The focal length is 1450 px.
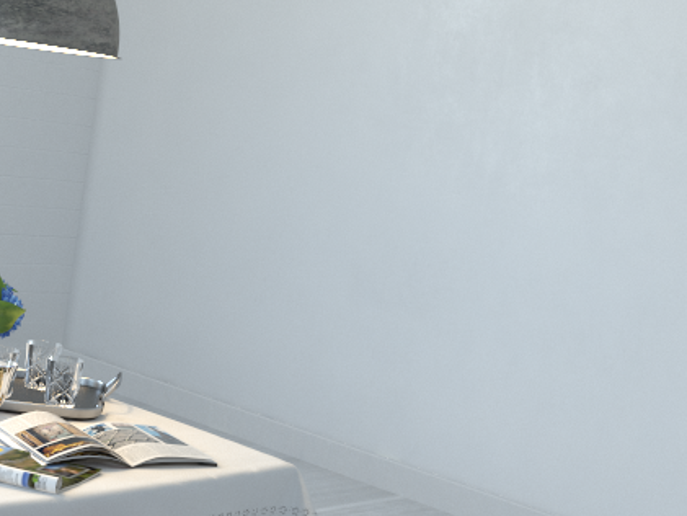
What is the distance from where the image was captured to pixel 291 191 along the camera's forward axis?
663 cm

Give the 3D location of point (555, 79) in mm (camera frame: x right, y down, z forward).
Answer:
(839, -708, 5736)

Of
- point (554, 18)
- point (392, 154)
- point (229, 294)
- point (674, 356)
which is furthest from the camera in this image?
point (229, 294)

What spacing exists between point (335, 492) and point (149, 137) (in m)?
2.20

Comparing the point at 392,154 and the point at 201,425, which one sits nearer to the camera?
the point at 392,154

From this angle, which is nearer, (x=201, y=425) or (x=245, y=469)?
(x=245, y=469)

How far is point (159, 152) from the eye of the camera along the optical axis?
7.22 m

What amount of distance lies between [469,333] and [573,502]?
0.80 meters

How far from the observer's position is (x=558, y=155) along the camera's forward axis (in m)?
5.72

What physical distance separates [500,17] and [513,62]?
8.0 inches

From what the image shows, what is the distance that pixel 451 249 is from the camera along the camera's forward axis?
238 inches

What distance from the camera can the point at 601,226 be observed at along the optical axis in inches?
220

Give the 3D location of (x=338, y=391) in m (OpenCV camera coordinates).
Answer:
(-0.02, 0.58, 6.42)

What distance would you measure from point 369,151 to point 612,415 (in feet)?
5.25

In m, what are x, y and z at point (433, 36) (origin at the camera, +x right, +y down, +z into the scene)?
(0.38, -0.94, 6.13)

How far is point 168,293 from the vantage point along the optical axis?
7.14 metres

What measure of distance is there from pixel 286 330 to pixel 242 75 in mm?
1238

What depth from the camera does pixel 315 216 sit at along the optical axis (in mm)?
6531

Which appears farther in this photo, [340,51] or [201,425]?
[201,425]

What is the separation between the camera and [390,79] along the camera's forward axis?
6273 mm

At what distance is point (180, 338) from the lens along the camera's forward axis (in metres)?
7.08

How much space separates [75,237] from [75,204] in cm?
18

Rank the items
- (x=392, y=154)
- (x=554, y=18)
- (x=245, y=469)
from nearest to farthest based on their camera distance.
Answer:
(x=245, y=469), (x=554, y=18), (x=392, y=154)
